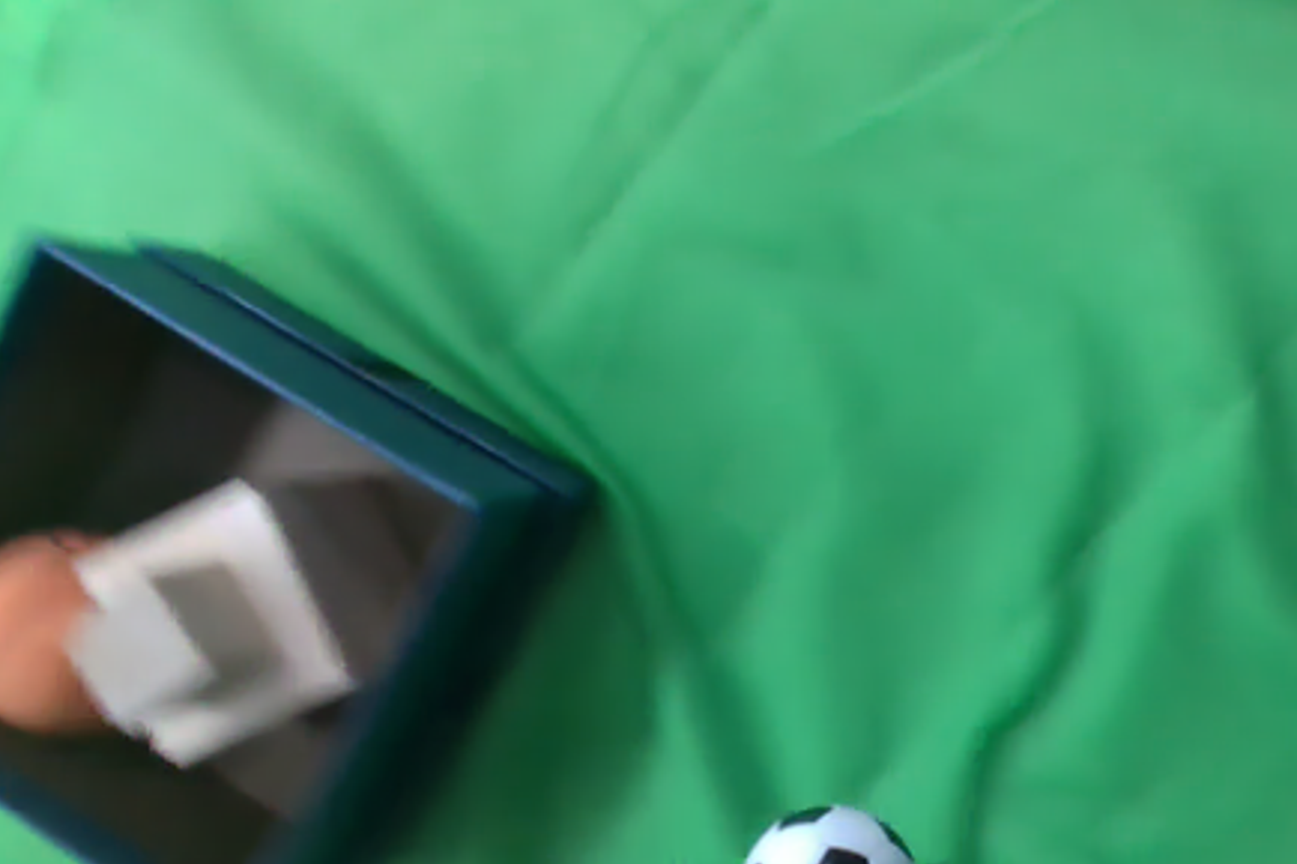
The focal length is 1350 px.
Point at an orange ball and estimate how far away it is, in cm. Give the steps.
Pixel: (16, 608)
Edge pixels: (16, 540), (22, 729)
Size in pixels = sqrt((22 - 16)^2 + (729 - 540)^2) = 189 px
Real size: about 5.4 cm
Distance from the camera = focal length * real size / size in pixels = 1350 * 5.4 / 189 = 38.6 cm
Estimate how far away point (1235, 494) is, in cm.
38.8
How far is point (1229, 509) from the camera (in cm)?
38.8
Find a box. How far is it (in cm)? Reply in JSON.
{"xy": [162, 387], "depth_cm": 43.2}
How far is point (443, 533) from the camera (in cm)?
42.1
